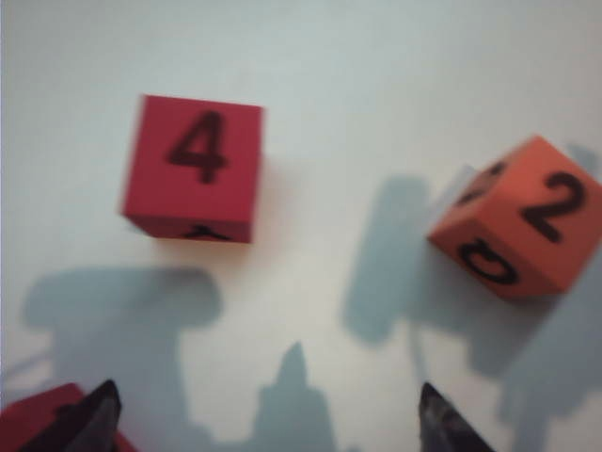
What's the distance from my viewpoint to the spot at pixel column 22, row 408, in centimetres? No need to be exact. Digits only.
15
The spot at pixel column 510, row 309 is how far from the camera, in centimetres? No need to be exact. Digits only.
22
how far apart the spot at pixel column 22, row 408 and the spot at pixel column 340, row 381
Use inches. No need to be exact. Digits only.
5
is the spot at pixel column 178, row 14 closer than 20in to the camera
Yep.
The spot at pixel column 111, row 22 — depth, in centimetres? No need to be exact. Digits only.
23
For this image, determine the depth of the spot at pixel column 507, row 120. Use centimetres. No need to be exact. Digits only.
25
